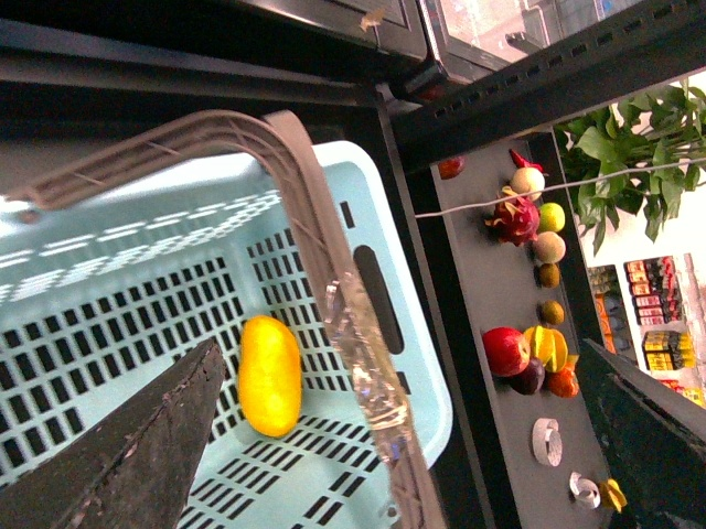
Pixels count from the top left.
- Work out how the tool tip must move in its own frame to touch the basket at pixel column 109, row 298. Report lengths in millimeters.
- The fingertips will meet the basket at pixel column 109, row 298 after a gripper-frame move of 230 mm to the left, 154 mm down and 252 mm forward.
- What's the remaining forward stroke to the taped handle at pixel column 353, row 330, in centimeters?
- Something like 5 cm.
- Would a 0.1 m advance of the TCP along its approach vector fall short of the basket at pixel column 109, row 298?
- yes
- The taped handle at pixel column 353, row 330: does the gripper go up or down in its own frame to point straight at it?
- In the gripper's own frame, pointing straight at the taped handle at pixel column 353, row 330 requires the gripper to move down.
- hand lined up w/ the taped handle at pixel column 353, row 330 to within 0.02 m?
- no
